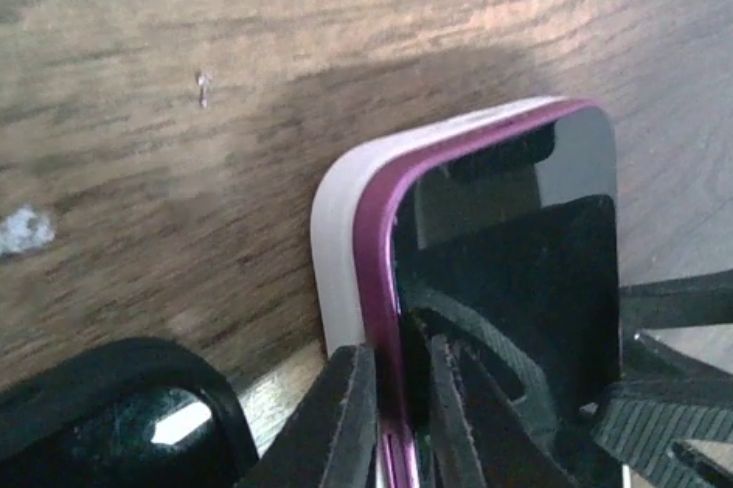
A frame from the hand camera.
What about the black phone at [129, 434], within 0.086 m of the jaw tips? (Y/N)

Y

